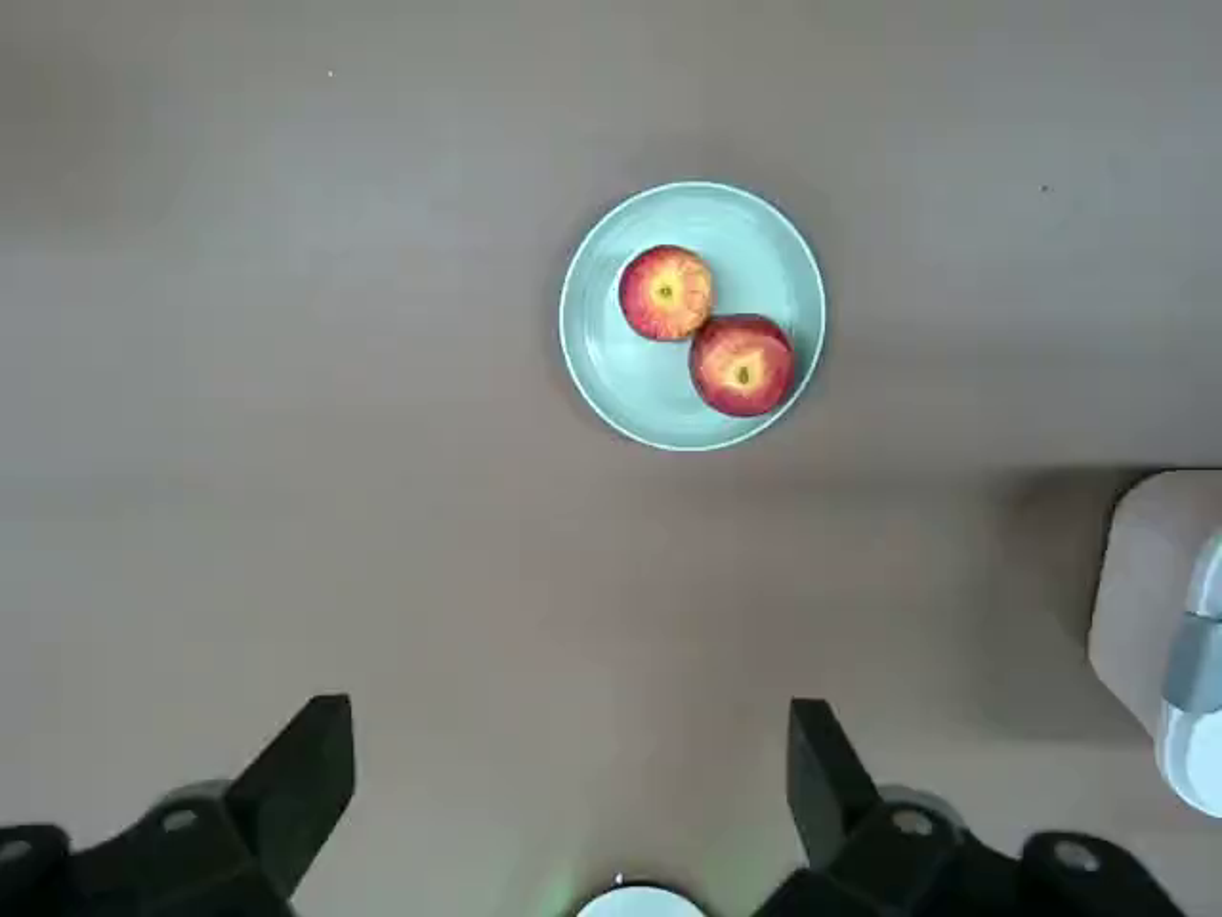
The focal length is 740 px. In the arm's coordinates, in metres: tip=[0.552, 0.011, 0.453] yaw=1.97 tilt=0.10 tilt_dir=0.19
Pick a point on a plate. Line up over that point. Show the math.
Plate: at (606, 392)
Where the gripper would land: (624, 407)
Gap right in the image ≈ -0.015 m
Gap up in the image ≈ 0.012 m
Image right, in the arm's axes = (cos(yaw), sin(yaw)) = (cos(1.97), sin(1.97)) = (-0.389, 0.921)
Image up, in the arm's axes = (-sin(yaw), cos(yaw)) = (-0.921, -0.389)
Move = gap right × image right + gap up × image up = -0.015 × (-0.389, 0.921) + 0.012 × (-0.921, -0.389) = (-0.005, -0.018) m
Goal = tip + move = (0.552, 0.011) + (-0.005, -0.018) = (0.547, -0.007) m
Length of the move = √((-0.005)² + (-0.018)²) = 0.019 m
Already lined up (within 0.02 m)? 0.019 < 0.02, so yes
